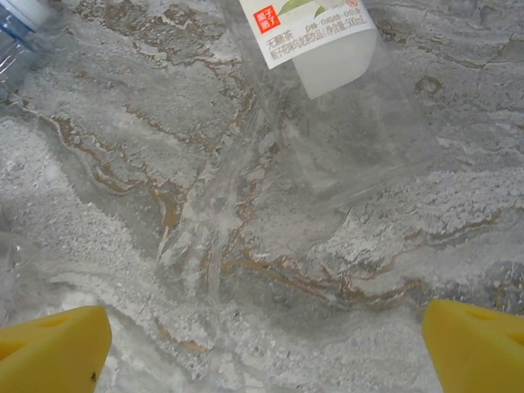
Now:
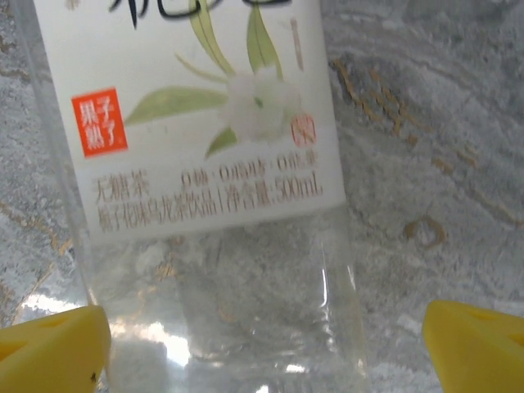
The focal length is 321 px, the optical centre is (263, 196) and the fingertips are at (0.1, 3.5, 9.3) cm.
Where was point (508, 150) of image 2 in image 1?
[458, 31]
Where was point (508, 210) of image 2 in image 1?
[472, 60]
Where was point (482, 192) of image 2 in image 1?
[453, 55]
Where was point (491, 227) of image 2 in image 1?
[466, 72]
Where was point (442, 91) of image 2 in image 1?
[410, 14]
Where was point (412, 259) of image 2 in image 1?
[427, 102]
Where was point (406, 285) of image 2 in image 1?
[429, 118]
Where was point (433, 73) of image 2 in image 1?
[402, 7]
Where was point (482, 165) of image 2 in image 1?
[447, 42]
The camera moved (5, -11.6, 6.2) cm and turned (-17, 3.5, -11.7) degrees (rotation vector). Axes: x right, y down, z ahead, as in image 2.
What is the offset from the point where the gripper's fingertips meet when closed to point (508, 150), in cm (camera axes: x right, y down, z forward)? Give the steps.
Same point in image 1: (458, 31)
Lens distortion: small
Without the rotation = (458, 31) rotated by (17, -3.5, 11.7) degrees = (513, -50)
Parallax in y = -50 - 150 = -200 px
Pixels from centre = -50 - 196 = -246 px
Depth = (focal length * move down - pixels from centre * move ahead) / parallax = (321 * (-11.6) - (-246) * 6.2) / (-200) = (-3723.6 - (-1525.2)) / (-200) = -2198.4 / (-200) = 11.0 cm
Right of the camera: about 8.6 cm
Down from the camera: about -1.6 cm
Offset = (right, down, depth) - fingertips = (8.6, -1.6, 11.0) - (0.1, 3.5, 9.3) = (8.5, -5.1, 1.7) cm
Between the fingers? no
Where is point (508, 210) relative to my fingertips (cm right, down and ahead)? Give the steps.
Same point in image 1: (472, 60)
Lens distortion: small
Without the rotation = (472, 60) rotated by (17, -3.5, 11.7) degrees = (513, -8)
Parallax in y = -8 - 210 = -218 px
Pixels from centre = -8 - 196 = -204 px
Depth = (focal length * move down - pixels from centre * move ahead) / parallax = (321 * (-11.6) - (-204) * 6.2) / (-218) = (-3723.6 - (-1264.8)) / (-218) = -2458.8 / (-218) = 11.3 cm
Right of the camera: about 8.8 cm
Down from the camera: about 0.5 cm
Offset = (right, down, depth) - fingertips = (8.8, 0.5, 11.3) - (0.1, 3.5, 9.3) = (8.7, -3.0, 2.0) cm
Between the fingers? no
